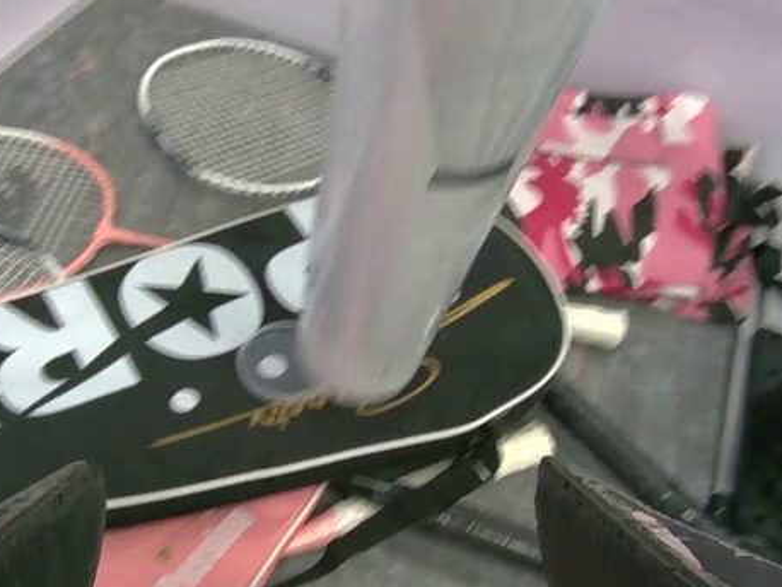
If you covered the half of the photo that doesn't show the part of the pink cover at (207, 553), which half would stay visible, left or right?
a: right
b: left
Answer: b
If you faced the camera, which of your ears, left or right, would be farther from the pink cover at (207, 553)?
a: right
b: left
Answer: b
